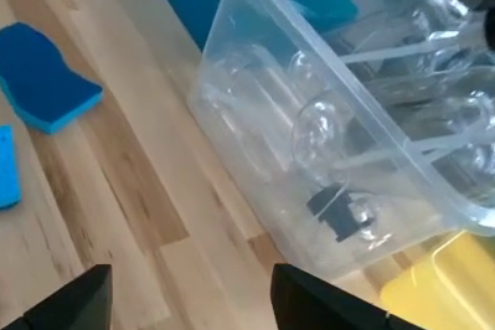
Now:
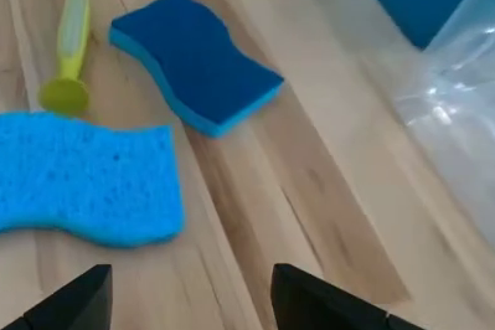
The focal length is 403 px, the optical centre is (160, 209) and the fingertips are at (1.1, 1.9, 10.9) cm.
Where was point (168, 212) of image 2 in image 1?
[10, 187]
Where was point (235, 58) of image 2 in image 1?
[65, 74]
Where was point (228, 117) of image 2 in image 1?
[59, 118]
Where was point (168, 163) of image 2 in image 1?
[9, 151]
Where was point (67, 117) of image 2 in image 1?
out of view
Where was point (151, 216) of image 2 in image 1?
out of view
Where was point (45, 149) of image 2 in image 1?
out of view
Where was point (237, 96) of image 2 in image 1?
[66, 101]
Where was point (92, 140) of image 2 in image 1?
out of view
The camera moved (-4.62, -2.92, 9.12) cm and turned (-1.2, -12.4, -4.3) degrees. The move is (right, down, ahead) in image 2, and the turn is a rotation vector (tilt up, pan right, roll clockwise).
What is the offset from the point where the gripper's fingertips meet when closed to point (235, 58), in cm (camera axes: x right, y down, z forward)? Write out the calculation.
Same point in image 1: (65, 74)
Lens distortion: small
With the camera's turn undone = (65, 74) rotated by (1.2, 12.4, 4.3) degrees = (164, 65)
Shift in x = 164 - 235 = -71 px
Pixels from centre = 164 - 160 = 4 px
Depth = (focal length × move right - pixels from centre × move ahead) / shift = (403 × (-4.62) - 4 × 9.12) / (-71) = (-1861.86 - 36.48) / (-71) = -1898.34 / (-71) = 26.7 cm
Right of the camera = (x - centre x) × depth / focal length = (235 - 160) × 26.7 / 403 = 5.0 cm
Down from the camera = (y - centre y) × depth / focal length = (58 - 209) × 26.7 / 403 = -10.0 cm
From the fingertips = (right, down, depth) - fingertips = (5.0, -10.0, 26.7) - (1.1, 1.9, 10.9) = (3.9, -11.9, 15.8) cm
Would the fingertips close on that exact spot? no
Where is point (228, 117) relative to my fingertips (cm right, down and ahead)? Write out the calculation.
Same point in image 1: (59, 118)
Lens distortion: small
With the camera's turn undone = (59, 118) rotated by (1.2, 12.4, 4.3) degrees = (155, 108)
Shift in x = 155 - 228 = -73 px
Pixels from centre = 155 - 160 = -5 px
Depth = (focal length × move right - pixels from centre × move ahead) / shift = (403 × (-4.62) - (-5) × 9.12) / (-73) = (-1861.86 - (-45.6)) / (-73) = -1816.26 / (-73) = 24.9 cm
Right of the camera = (x - centre x) × depth / focal length = (228 - 160) × 24.9 / 403 = 4.2 cm
Down from the camera = (y - centre y) × depth / focal length = (117 - 209) × 24.9 / 403 = -5.7 cm
From the fingertips = (right, down, depth) - fingertips = (4.2, -5.7, 24.9) - (1.1, 1.9, 10.9) = (3.1, -7.6, 14.0) cm
Would the fingertips close on that exact spot? no
